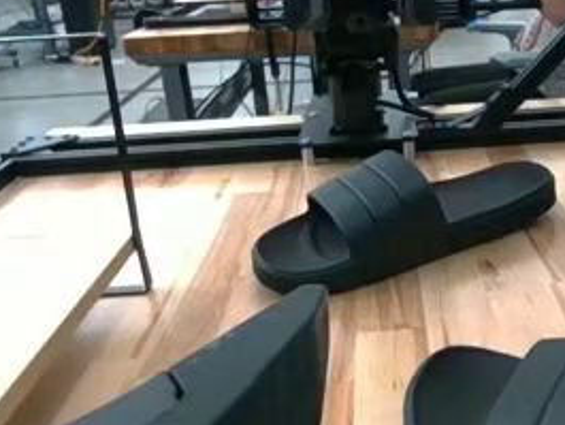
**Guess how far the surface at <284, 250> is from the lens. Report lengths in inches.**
about 20.5 inches

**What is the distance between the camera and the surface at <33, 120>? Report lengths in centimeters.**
about 447.3 centimeters

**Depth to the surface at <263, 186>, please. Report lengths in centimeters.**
about 71.7 centimeters

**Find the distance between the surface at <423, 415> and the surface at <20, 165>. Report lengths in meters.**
about 0.625 meters

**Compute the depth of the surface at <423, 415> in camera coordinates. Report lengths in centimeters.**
about 32.1 centimeters

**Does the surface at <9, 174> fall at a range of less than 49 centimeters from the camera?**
no

